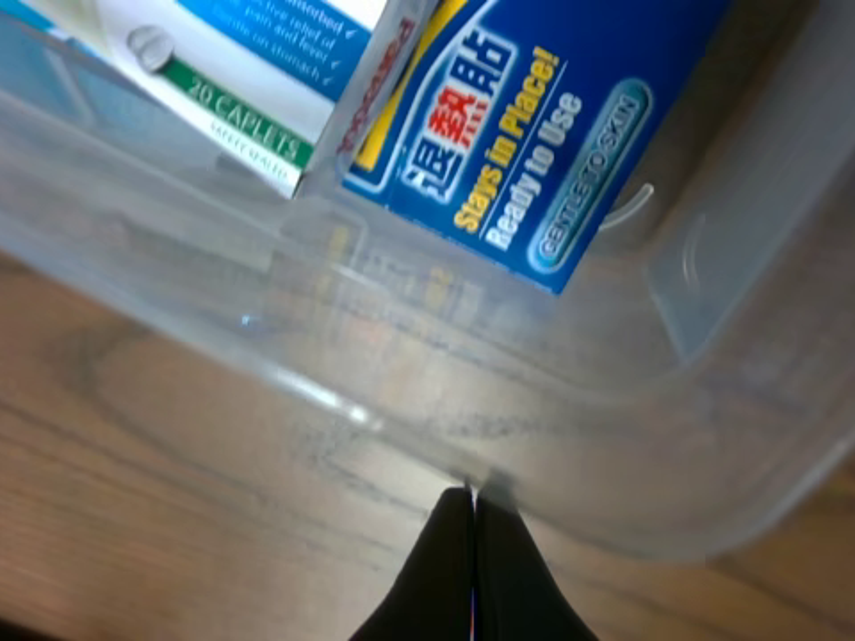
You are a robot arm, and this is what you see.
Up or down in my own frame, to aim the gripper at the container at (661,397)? Move down.
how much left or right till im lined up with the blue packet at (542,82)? Roughly 0.014 m to the right.
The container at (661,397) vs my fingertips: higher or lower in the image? The container at (661,397) is higher in the image.
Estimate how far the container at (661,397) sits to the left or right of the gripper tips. About 0.058 m to the right.
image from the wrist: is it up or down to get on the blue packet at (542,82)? Move up in the image.
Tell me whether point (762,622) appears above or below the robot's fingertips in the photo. Point (762,622) appears below the robot's fingertips in the photo.
